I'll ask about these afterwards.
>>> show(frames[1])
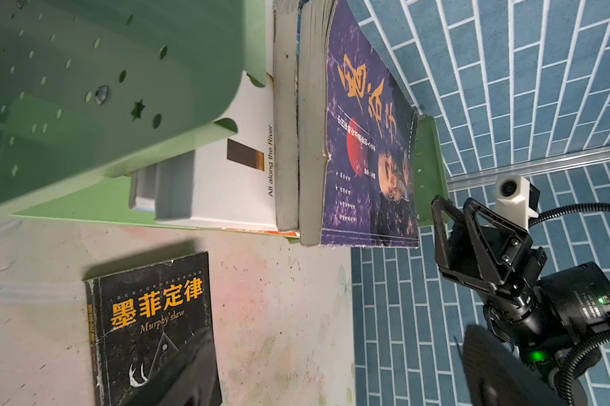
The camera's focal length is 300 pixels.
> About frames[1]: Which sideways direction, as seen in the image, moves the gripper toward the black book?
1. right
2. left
2
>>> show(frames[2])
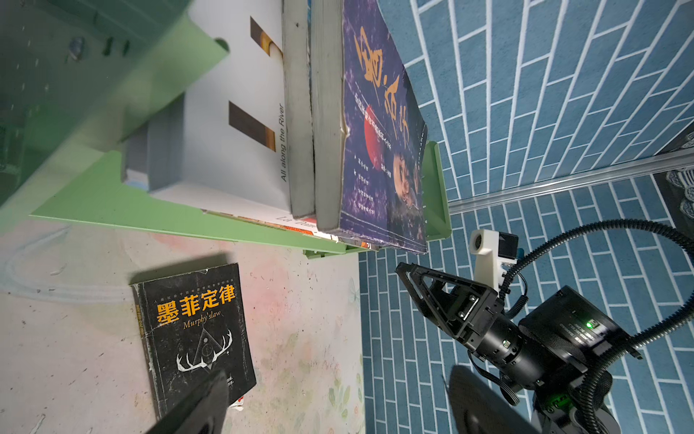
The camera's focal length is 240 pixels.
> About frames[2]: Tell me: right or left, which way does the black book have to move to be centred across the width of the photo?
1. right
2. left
1
